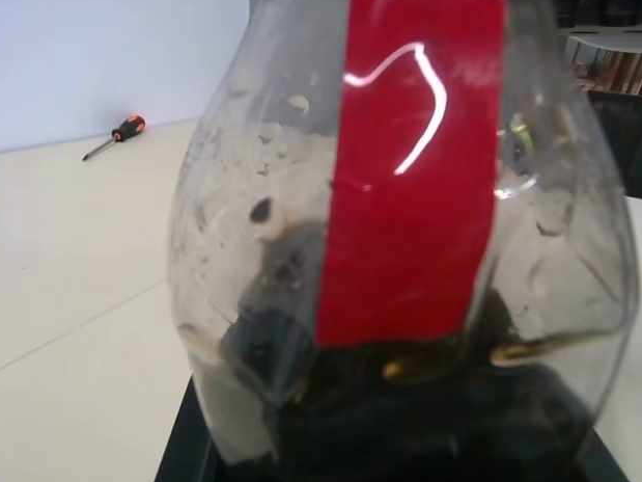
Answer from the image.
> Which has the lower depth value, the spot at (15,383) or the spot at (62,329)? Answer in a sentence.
The spot at (15,383) is nearer the lens.
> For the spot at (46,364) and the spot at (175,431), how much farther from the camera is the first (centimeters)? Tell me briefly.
Roughly 17cm.
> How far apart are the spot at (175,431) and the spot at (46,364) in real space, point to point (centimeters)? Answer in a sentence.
The distance is about 22cm.
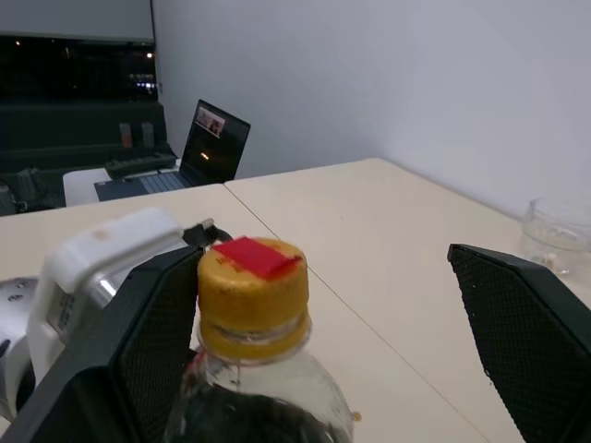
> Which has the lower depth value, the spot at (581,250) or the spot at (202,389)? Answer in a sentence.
The spot at (202,389) is nearer the lens.
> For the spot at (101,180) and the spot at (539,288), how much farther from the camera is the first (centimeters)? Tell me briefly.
Roughly 85cm.
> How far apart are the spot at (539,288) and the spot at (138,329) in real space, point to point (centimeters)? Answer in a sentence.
The distance is about 7cm.
